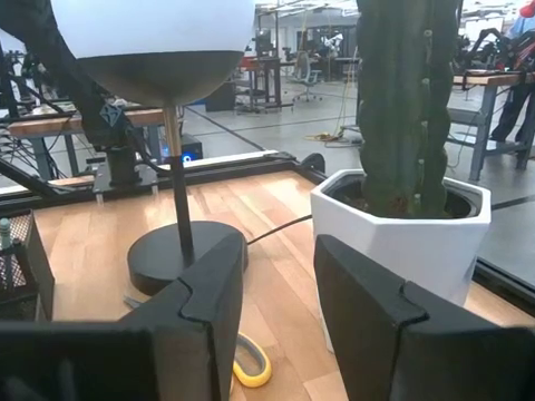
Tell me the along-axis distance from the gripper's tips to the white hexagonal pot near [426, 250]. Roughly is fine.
13 cm more.

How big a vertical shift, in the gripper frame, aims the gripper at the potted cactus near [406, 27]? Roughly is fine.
8 cm up relative to the gripper axis.

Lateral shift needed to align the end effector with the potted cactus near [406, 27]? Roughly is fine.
Maybe 10 cm to the right.

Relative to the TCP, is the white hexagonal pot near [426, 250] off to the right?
yes

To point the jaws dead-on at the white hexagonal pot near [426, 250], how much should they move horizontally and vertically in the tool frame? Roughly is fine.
You'd move 12 cm to the right and 7 cm down.

